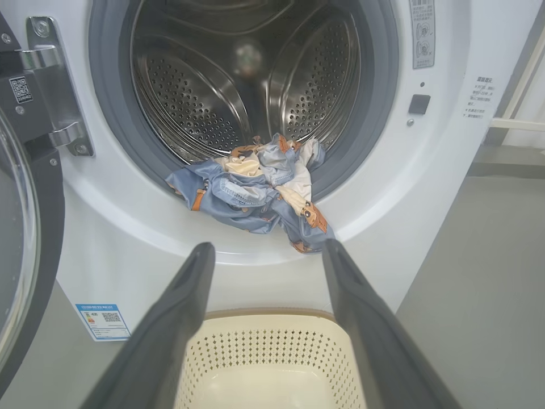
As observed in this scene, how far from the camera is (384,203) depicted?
15.66 inches

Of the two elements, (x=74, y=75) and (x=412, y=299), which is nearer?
(x=74, y=75)

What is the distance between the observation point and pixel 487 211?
104.2cm

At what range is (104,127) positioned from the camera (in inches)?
12.75

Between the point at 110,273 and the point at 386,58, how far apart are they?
1.536 ft

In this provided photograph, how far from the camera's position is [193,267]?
3.59 inches

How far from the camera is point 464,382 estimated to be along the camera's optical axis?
496 millimetres

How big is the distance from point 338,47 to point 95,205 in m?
0.364

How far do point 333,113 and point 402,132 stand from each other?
3.82 inches

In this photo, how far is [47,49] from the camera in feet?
0.885

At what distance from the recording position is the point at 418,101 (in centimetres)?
33.6

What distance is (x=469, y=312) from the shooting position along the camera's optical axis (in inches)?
25.05

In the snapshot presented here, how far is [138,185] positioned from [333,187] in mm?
261

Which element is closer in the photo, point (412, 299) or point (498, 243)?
point (412, 299)

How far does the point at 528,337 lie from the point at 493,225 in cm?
48.4

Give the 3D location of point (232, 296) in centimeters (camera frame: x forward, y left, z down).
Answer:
(46.4, 6.7, 15.8)

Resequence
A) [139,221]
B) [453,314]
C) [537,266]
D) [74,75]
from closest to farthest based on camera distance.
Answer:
[74,75] → [139,221] → [453,314] → [537,266]

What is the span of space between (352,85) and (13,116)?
35.4 cm

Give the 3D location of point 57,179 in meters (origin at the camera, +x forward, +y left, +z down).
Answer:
(0.291, 0.225, -0.026)

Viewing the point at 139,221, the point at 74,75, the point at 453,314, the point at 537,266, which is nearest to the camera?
the point at 74,75

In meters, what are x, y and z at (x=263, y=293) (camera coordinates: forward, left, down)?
(0.468, 0.014, 0.154)

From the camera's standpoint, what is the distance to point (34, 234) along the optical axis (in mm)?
188

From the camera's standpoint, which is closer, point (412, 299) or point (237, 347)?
point (237, 347)
